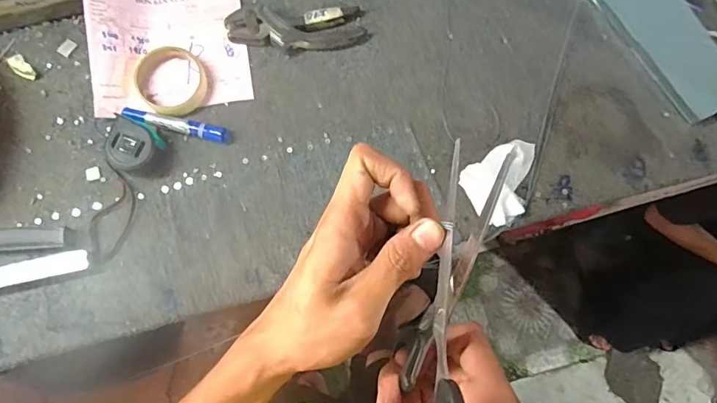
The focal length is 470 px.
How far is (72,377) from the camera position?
144.0 centimetres

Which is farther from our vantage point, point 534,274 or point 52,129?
point 534,274

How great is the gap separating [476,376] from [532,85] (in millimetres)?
463

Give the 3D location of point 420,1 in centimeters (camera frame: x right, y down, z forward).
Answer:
(8.3, -27.2, 64.5)

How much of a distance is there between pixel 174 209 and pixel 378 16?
369mm

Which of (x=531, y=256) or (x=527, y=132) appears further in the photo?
(x=531, y=256)

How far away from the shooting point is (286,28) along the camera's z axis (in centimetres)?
60.1

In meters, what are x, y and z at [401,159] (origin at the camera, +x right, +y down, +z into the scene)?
(0.055, -0.055, 0.609)

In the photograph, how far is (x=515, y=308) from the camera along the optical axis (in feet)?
4.90

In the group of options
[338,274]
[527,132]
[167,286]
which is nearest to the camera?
[338,274]

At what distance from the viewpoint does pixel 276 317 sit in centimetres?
26.2

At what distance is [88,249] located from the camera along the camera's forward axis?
0.56m

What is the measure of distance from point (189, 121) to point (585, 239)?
4.213 ft

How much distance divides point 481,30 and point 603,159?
0.764 feet

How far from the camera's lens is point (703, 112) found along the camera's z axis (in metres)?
0.62

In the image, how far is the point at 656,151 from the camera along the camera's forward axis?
615mm

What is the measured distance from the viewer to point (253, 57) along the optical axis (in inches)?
24.42

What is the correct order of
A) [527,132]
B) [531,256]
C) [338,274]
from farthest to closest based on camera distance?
[531,256]
[527,132]
[338,274]

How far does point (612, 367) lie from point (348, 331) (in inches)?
62.20

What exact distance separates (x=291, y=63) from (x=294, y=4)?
86 mm

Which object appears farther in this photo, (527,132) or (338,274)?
(527,132)

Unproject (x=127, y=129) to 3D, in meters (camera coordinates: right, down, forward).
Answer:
(-0.271, -0.084, 0.544)

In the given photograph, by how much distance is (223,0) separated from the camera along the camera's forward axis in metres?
0.63
